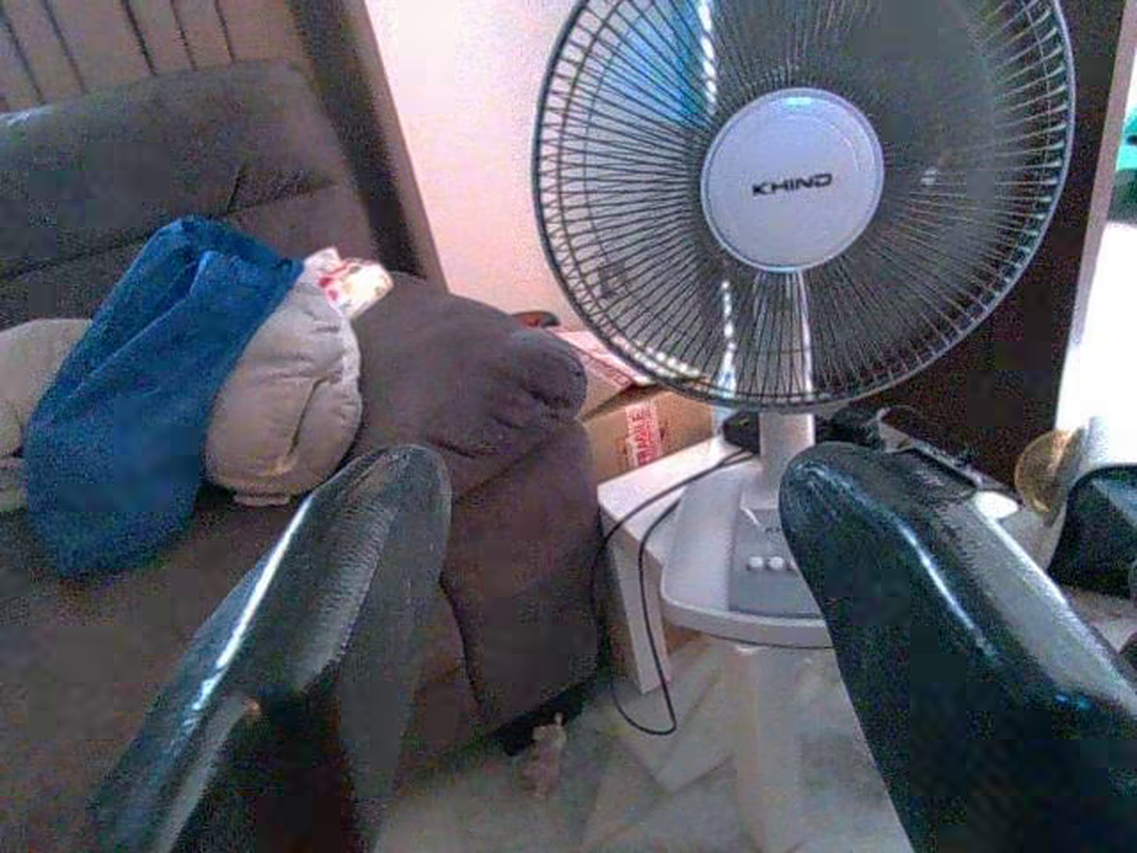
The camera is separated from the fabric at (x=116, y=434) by 27.3 in.
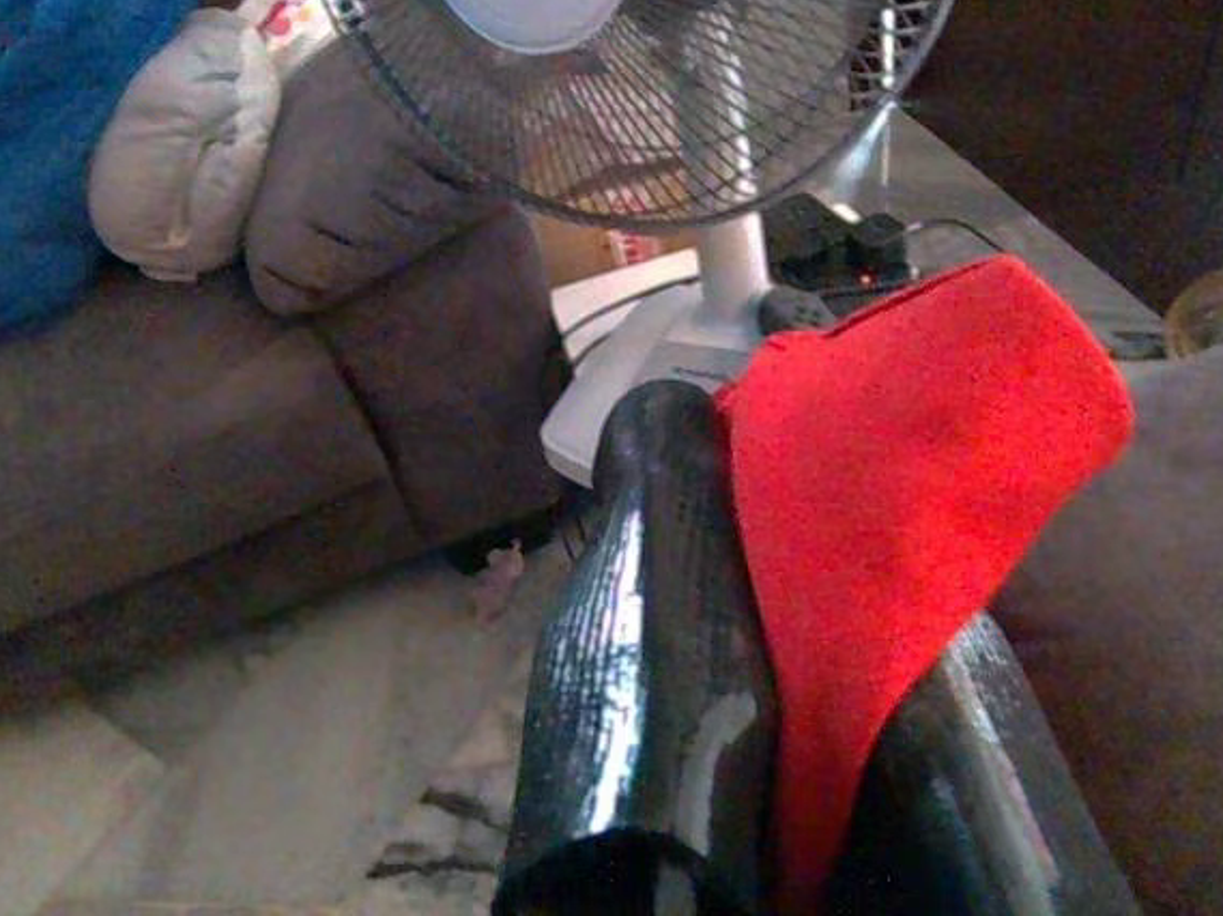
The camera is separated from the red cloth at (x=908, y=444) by 2.5 in.
